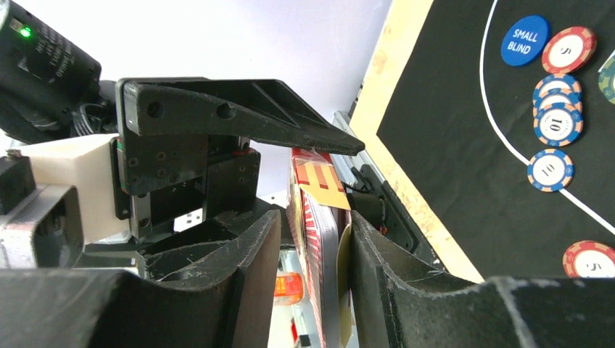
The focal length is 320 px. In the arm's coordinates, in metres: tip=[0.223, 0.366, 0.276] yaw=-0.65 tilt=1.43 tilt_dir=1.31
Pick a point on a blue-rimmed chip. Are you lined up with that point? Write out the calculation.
Blue-rimmed chip: pixel (550, 167)
Going straight down, the gripper lands: right of the image
Error right in the image ≈ -0.035 m
Error up in the image ≈ 0.083 m
Image right, in the arm's axes = (cos(yaw), sin(yaw)) = (cos(-0.65), sin(-0.65)) = (0.796, -0.605)
Image up, in the arm's axes = (-sin(yaw), cos(yaw)) = (0.605, 0.796)
Move = error right * image right + error up * image up = -0.035 * (0.796, -0.605) + 0.083 * (0.605, 0.796) = (0.022, 0.087) m
Target = tip + move = (0.223, 0.366) + (0.022, 0.087) = (0.245, 0.453) m
Distance to move = sqrt(0.022^2 + 0.087^2) = 0.090 m
Lined up (within 0.02 m)? 0.090 >= 0.02, so no
